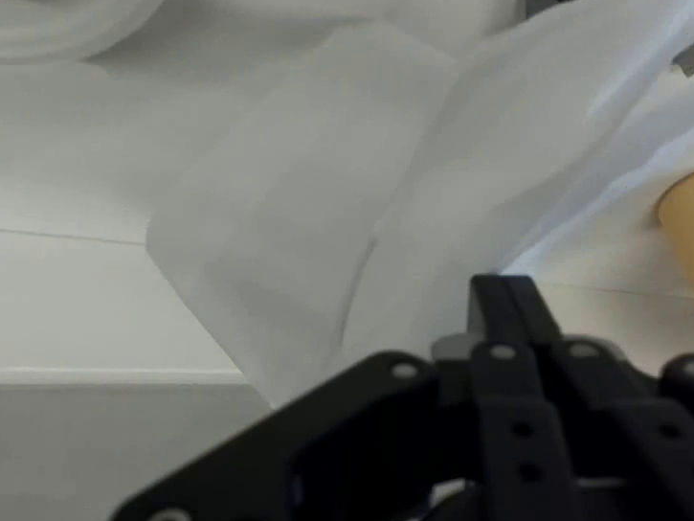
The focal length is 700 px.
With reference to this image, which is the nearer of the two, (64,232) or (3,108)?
(3,108)

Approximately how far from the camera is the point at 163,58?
383 mm

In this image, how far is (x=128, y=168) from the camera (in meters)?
0.455

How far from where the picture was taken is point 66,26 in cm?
29.8

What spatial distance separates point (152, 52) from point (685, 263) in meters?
0.459

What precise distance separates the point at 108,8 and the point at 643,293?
0.657 m

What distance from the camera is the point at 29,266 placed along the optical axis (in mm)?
496

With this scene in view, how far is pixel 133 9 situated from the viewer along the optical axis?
291mm

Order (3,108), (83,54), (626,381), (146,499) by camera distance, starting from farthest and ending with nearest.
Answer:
(3,108)
(83,54)
(626,381)
(146,499)

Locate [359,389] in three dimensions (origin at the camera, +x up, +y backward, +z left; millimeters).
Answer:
(-21, -115, -2)

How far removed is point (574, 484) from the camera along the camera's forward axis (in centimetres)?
8.7

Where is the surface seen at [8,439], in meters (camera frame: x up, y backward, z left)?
(-0.118, -0.477, 0.224)

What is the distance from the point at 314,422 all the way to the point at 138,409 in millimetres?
444

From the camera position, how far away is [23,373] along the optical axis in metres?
0.476

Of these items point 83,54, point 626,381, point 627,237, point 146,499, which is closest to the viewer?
point 146,499

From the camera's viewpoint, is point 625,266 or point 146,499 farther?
point 625,266

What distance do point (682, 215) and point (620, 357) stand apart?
20.32 inches

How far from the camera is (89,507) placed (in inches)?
19.34

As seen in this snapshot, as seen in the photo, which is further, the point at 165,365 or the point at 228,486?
the point at 165,365

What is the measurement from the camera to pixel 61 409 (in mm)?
493

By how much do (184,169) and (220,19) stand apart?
4.82 inches

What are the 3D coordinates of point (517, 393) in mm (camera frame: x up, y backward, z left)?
(-21, -112, -27)

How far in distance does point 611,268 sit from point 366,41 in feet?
1.448
